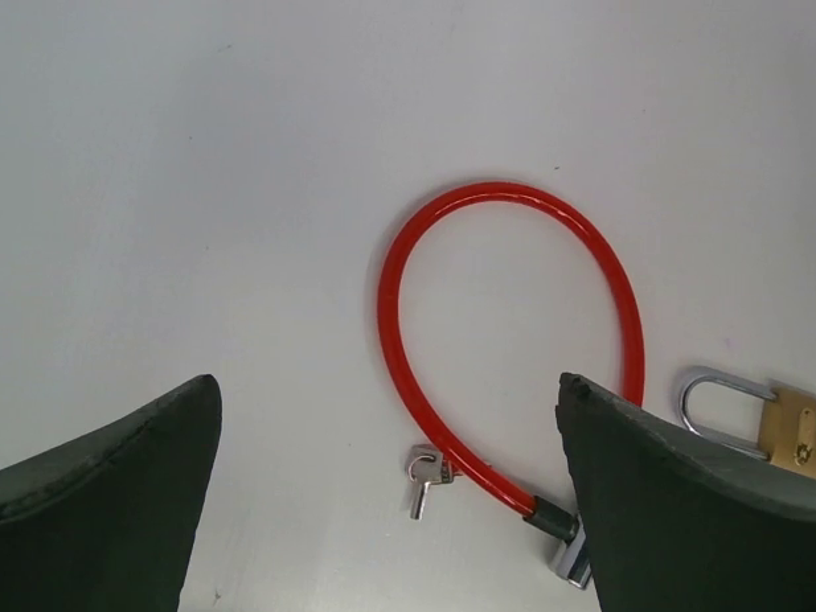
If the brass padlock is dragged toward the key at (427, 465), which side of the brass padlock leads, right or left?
left
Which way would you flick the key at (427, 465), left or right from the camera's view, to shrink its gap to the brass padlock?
right
